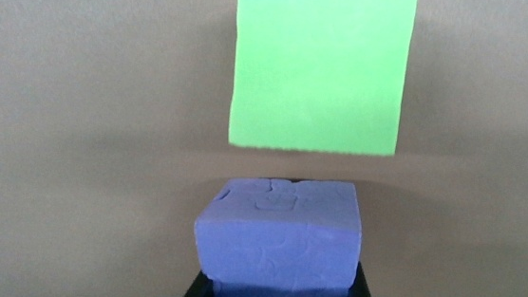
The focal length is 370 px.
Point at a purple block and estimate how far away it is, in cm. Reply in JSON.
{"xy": [269, 232], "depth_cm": 12.6}
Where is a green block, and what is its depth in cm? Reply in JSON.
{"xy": [324, 38], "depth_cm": 12.0}
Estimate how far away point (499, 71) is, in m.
0.18
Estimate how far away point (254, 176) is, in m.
0.19
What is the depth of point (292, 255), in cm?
12.8
